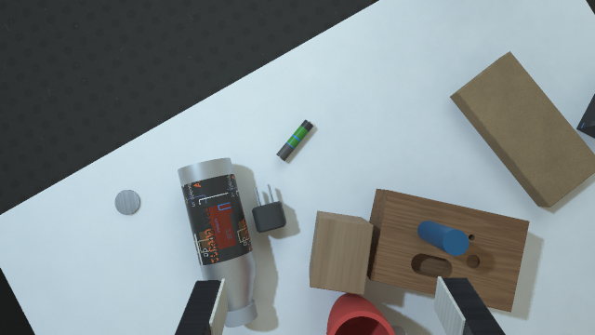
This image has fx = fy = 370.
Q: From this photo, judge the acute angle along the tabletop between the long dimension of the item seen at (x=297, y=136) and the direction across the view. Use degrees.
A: 50
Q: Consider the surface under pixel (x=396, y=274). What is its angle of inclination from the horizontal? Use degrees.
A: 0
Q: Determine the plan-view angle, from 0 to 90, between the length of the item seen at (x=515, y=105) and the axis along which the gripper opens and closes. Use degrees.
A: 53
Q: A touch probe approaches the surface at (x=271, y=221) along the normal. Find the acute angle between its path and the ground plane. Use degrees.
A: 90
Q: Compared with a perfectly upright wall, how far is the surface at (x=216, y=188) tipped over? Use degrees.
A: 64
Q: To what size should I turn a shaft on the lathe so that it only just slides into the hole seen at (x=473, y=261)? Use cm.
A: 1
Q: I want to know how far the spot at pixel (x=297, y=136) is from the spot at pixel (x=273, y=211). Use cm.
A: 7
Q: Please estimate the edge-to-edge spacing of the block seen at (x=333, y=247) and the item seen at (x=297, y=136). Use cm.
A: 6
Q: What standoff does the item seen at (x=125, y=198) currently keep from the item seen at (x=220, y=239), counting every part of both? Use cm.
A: 5
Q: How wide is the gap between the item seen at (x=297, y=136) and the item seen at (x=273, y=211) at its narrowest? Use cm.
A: 3
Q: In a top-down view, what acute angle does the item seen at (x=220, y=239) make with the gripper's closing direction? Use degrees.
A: 77
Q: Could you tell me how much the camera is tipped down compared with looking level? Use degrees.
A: 88
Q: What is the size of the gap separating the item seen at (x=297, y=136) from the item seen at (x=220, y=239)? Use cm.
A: 4
